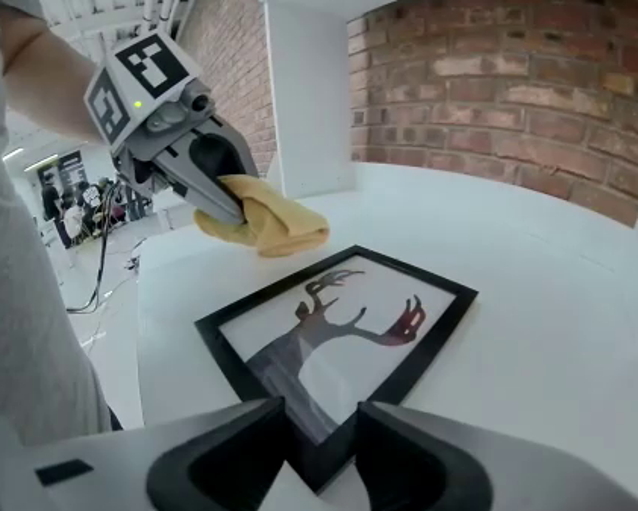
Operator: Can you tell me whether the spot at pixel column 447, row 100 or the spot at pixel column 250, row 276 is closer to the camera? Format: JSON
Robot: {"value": "spot at pixel column 250, row 276"}
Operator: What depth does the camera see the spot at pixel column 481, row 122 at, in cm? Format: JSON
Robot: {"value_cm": 43}
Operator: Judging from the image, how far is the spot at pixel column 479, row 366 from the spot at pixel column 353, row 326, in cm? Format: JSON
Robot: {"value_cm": 10}
